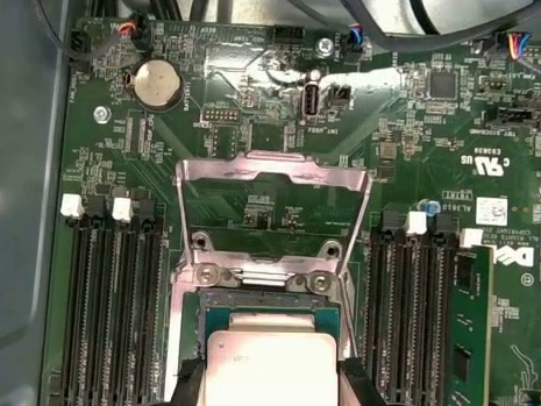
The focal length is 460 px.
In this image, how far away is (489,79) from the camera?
0.661ft

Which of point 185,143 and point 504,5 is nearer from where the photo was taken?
point 185,143

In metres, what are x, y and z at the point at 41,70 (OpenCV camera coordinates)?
(-0.091, -0.052, 0.175)

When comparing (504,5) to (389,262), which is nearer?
(389,262)

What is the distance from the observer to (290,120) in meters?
0.198

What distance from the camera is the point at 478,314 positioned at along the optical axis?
0.561 feet

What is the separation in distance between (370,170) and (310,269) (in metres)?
0.049

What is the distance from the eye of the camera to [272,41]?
198 mm

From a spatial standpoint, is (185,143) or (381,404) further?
(185,143)

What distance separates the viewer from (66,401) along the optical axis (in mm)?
189

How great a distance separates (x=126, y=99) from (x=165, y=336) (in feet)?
0.335

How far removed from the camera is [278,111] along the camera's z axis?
19.7cm

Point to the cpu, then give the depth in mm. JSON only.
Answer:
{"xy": [269, 390], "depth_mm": 150}

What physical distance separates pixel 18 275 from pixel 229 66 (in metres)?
0.120

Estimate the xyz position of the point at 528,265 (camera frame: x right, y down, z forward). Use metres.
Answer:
(0.108, 0.026, 0.200)

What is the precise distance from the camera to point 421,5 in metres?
0.204

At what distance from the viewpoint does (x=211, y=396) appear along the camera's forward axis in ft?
0.490

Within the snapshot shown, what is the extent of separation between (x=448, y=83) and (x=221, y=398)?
0.155 m
